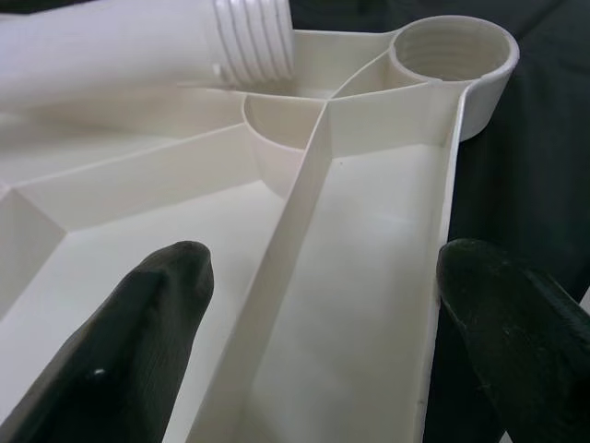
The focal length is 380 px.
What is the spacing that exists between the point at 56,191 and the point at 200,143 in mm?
75

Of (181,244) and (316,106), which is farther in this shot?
(316,106)

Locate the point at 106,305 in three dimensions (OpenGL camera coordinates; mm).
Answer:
(-35, -15, -67)

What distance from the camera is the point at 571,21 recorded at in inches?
10.46

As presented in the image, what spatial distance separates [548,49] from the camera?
0.820 feet

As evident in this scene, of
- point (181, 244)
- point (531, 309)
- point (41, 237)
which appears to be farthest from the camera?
point (41, 237)

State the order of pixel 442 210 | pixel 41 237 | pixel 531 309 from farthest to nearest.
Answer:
pixel 41 237 → pixel 442 210 → pixel 531 309

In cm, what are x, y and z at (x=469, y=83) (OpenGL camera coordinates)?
(7.8, 6.3, -17.1)

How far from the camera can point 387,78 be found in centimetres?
20.3

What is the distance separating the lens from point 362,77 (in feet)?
0.662

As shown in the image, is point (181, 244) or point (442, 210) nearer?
point (181, 244)

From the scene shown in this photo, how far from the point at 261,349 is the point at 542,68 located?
0.244 metres

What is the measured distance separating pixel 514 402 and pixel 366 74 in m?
0.175

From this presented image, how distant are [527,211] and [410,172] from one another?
59 mm

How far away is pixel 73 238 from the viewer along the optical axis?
0.199m

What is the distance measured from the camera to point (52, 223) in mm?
193

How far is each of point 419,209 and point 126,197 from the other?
0.478ft

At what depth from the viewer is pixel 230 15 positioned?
0.151 metres

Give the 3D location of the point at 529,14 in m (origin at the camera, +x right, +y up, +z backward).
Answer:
(0.172, 0.154, -0.279)

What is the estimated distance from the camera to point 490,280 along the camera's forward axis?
7.9 centimetres

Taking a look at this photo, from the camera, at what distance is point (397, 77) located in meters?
0.194

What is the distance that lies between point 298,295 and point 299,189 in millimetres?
44

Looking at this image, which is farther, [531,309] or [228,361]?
[228,361]
